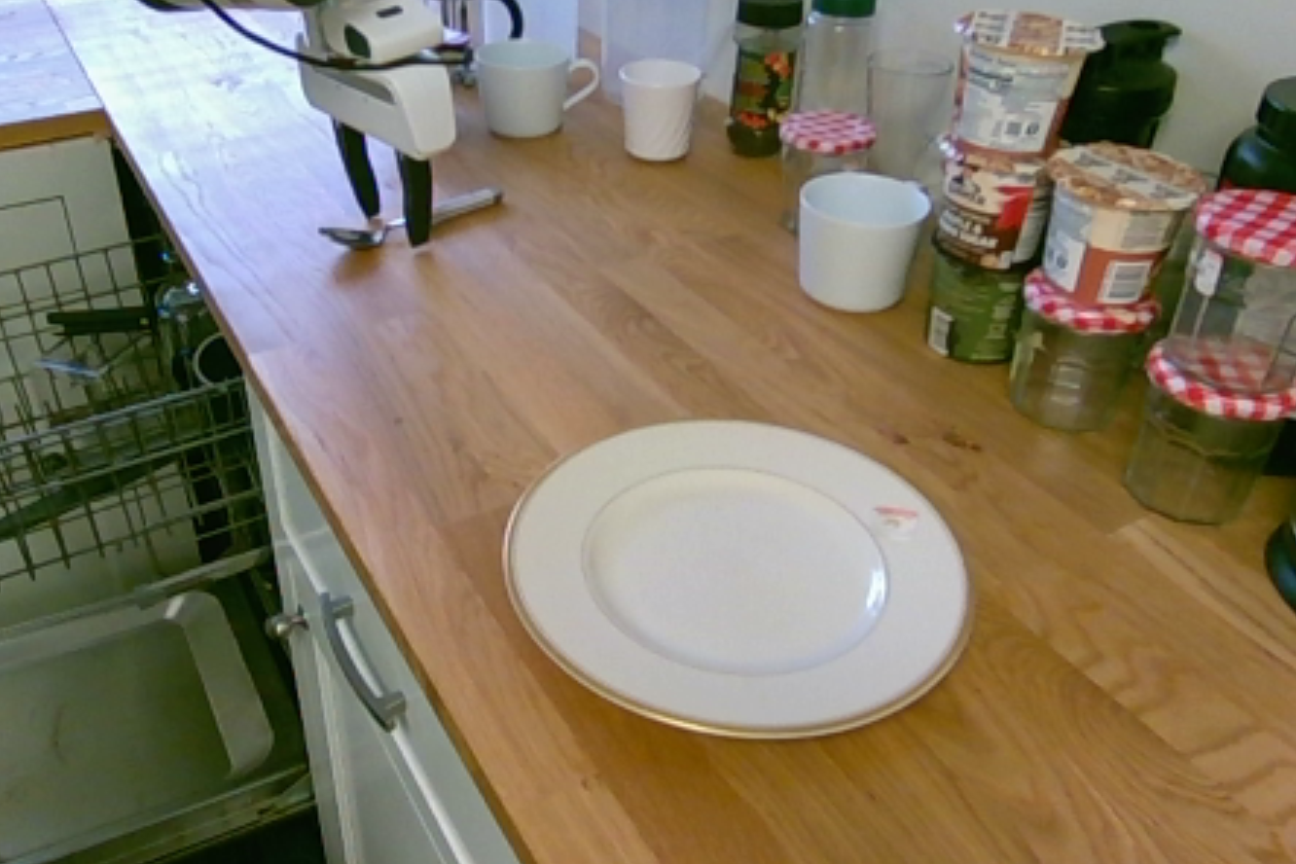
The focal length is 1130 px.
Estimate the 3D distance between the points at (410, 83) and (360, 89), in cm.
8.2
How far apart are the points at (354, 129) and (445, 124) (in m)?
0.145
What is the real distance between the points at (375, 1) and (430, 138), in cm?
11.2
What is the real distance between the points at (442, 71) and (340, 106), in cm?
13.6
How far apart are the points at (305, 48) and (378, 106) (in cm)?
12.3
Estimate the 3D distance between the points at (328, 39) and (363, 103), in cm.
6.5
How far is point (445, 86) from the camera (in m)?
0.877
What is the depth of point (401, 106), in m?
0.864
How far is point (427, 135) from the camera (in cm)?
88.1
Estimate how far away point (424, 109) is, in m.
0.872
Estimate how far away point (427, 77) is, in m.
0.868
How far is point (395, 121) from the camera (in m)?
0.893
